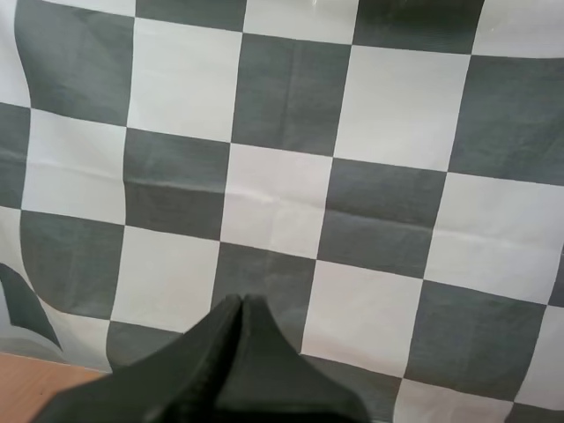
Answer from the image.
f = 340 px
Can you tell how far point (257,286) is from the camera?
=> About 49.3 cm
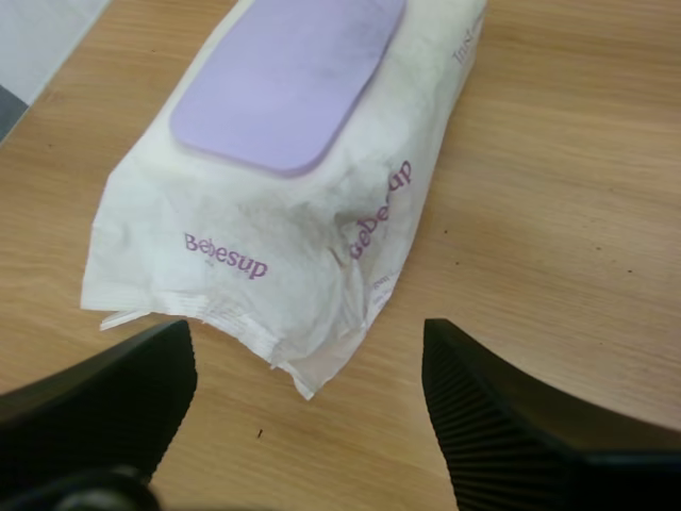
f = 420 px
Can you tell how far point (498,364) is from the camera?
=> About 8.3 cm
